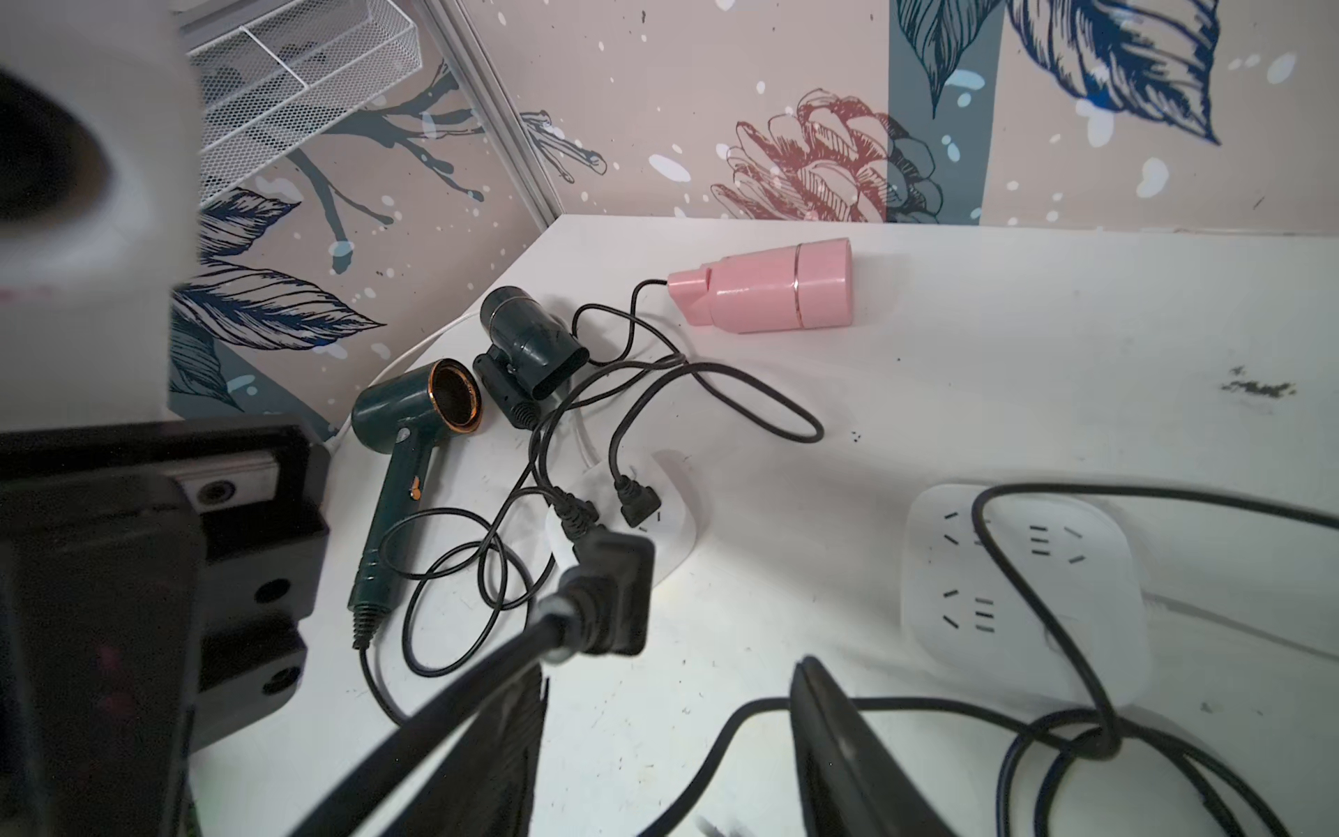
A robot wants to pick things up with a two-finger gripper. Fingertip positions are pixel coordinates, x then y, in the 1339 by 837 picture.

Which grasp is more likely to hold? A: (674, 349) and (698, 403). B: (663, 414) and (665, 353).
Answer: B

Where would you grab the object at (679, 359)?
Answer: [[651, 415], [700, 359]]

